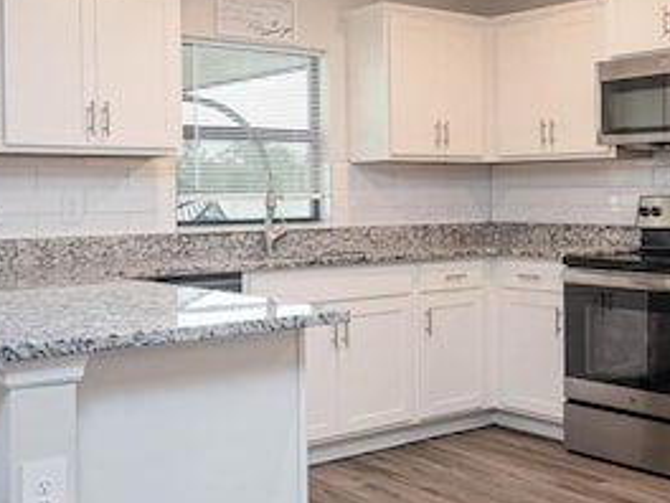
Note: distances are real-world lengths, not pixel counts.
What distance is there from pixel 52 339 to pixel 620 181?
11.9 ft

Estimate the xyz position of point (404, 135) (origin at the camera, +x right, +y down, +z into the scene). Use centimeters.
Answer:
(35, -57, 479)

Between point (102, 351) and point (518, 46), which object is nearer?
point (102, 351)

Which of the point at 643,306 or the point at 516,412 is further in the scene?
the point at 516,412

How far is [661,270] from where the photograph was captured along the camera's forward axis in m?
3.94

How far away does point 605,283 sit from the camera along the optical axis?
4176mm

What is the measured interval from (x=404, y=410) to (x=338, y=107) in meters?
1.53

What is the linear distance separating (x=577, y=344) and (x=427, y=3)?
6.89 feet

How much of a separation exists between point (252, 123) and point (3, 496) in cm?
302

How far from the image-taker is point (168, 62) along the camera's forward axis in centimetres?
397

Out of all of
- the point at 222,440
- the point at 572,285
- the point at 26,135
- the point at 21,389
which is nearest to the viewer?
the point at 21,389

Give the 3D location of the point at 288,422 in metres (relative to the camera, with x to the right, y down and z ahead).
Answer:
(-0.11, 0.39, 2.29)

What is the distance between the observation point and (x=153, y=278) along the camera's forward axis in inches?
152

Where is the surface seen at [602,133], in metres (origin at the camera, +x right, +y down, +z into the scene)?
(1.22, -0.54, 4.39)

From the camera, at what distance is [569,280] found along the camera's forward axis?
171 inches

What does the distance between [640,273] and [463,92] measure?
147 cm

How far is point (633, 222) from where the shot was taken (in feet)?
15.6

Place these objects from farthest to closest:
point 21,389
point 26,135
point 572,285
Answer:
1. point 572,285
2. point 26,135
3. point 21,389

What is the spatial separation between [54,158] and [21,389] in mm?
2360

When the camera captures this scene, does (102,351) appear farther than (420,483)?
No

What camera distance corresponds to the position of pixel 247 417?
2214 mm

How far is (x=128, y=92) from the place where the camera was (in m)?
3.87

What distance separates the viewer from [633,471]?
13.5ft
